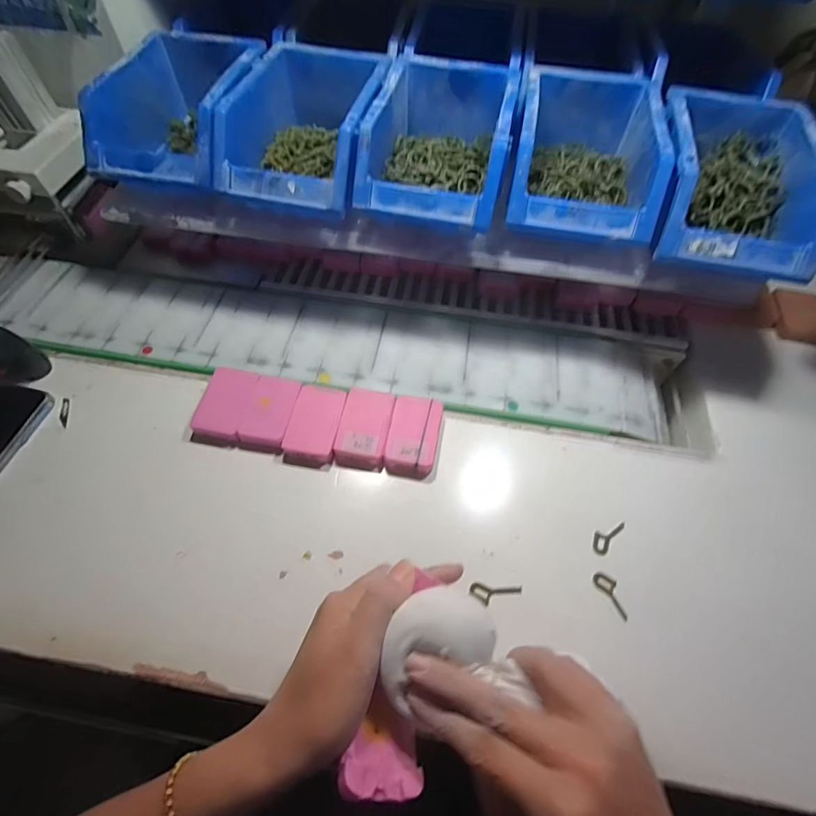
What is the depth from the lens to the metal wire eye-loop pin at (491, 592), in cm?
34.7
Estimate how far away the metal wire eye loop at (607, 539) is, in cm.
37.7
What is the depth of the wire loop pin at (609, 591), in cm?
35.2
